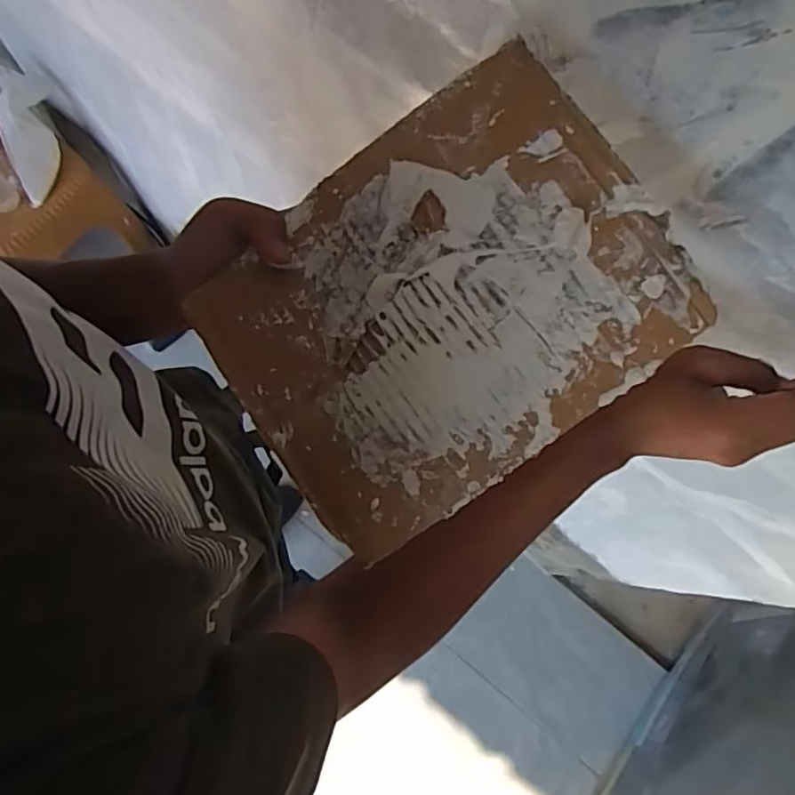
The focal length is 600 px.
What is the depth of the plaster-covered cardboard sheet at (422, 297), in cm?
32.8
